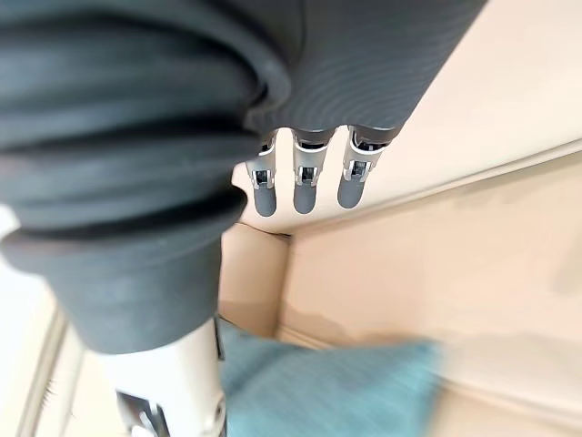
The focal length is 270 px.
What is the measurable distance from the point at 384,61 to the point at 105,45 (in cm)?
5.1

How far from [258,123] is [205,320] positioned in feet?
0.179

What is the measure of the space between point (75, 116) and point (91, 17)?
0.013 metres

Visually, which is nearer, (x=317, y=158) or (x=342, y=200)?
(x=317, y=158)

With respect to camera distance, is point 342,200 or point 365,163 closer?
point 365,163

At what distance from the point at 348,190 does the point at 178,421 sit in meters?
0.133

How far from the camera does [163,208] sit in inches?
2.08

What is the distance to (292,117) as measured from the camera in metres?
0.068

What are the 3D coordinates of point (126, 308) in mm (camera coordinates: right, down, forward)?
(-34, 17, 61)

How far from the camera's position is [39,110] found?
0.035m

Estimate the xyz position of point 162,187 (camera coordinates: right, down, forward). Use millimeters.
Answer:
(-21, -8, 49)

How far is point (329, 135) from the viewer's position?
0.122 meters

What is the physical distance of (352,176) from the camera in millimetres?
150

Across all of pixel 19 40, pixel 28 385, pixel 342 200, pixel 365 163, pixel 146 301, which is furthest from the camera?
pixel 28 385

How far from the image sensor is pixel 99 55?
3.3 centimetres

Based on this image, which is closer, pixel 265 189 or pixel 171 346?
pixel 171 346

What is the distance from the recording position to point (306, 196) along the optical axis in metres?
0.180

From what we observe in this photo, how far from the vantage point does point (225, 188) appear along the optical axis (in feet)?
0.200

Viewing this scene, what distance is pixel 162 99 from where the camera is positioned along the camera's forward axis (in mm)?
41

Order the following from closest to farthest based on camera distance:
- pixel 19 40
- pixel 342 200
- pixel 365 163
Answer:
pixel 19 40 → pixel 365 163 → pixel 342 200

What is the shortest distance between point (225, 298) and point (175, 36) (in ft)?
1.988

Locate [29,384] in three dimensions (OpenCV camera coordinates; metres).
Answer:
(-0.464, 0.283, 0.497)
